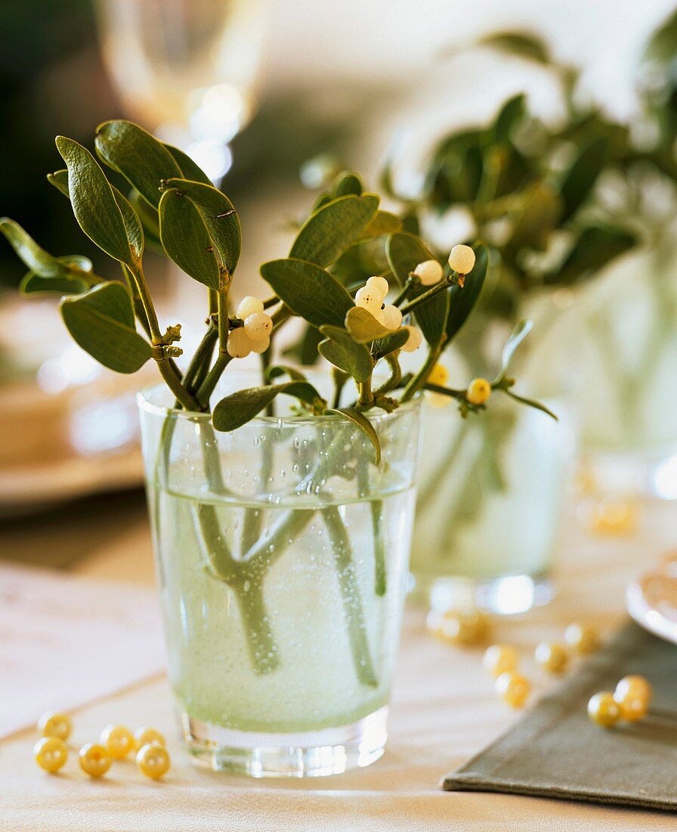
the green stem at pixel x=350, y=596 real width (centimetres):
0.4
the clear glass tumbler at pixel x=282, y=582 width, estimated (centimetres):
6.3
camera-to-green stem at pixel x=350, y=596 distance (centimetres):
42.1
the glass rim at pixel x=261, y=419 estimated length (centimetres):
7.1
the thick glass base at pixel x=287, y=747 overall length (centimetres):
5.2
